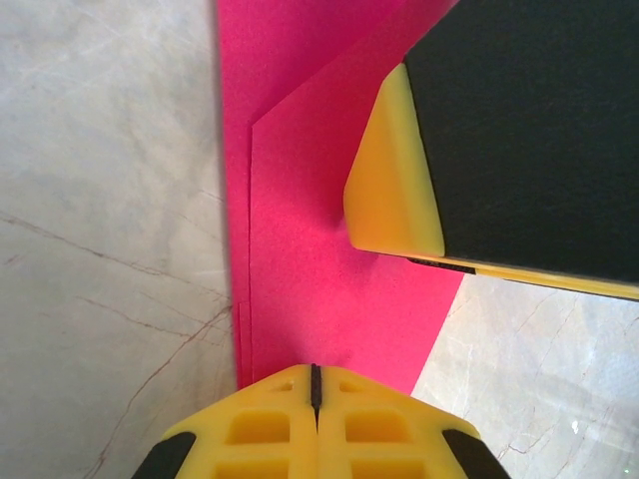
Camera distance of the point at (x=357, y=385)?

Close to 79 millimetres.

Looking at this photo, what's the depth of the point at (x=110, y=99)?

It's roughly 74 millimetres from the lens.

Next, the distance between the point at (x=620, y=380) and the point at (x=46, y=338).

Best guess: 303 millimetres.

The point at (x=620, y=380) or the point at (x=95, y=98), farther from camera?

The point at (x=620, y=380) is the farther one.

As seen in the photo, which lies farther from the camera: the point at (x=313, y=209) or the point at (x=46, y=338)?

The point at (x=313, y=209) is the more distant one.

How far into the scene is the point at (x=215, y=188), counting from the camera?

I'd say 86 millimetres.

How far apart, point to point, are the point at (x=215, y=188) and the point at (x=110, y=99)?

They're about 26 millimetres apart.

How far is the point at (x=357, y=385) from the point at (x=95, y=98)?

Roughly 75 millimetres in a straight line.

